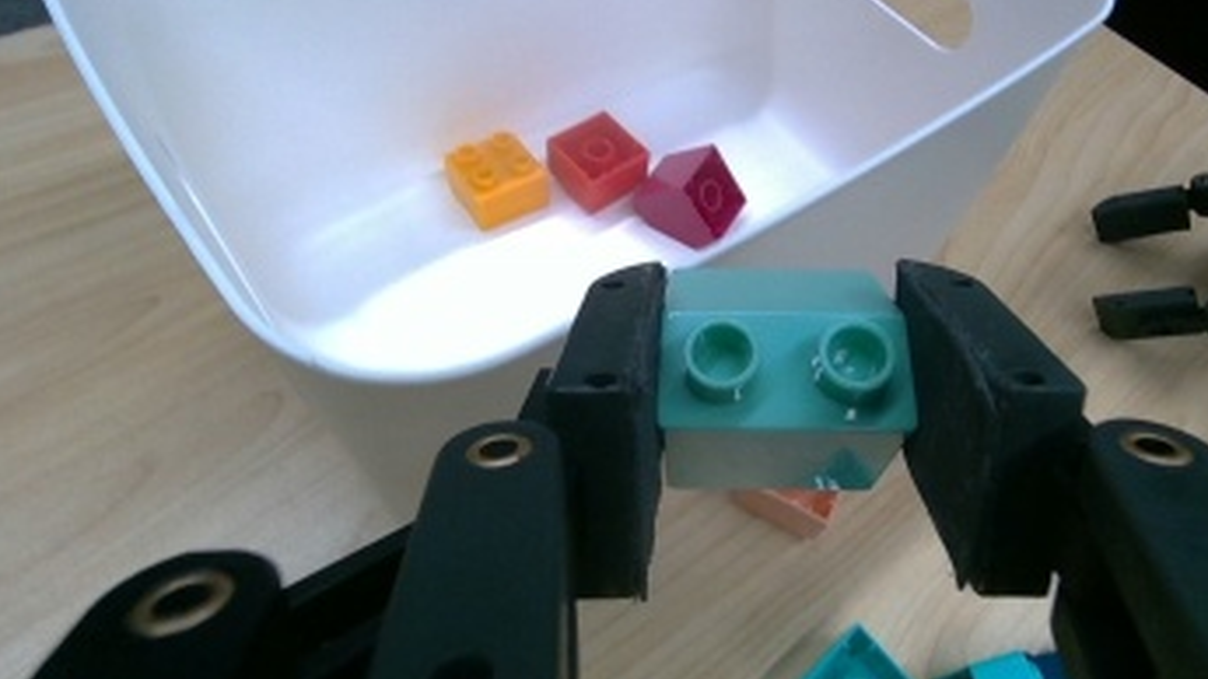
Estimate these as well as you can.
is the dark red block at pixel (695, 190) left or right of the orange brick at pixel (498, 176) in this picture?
Right.

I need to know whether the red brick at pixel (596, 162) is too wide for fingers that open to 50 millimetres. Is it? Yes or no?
No.

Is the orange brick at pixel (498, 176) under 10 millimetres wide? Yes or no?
No.

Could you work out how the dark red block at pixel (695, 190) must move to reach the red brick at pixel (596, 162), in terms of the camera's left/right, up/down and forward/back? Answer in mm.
Left 42 millimetres, up 13 millimetres, forward 10 millimetres.

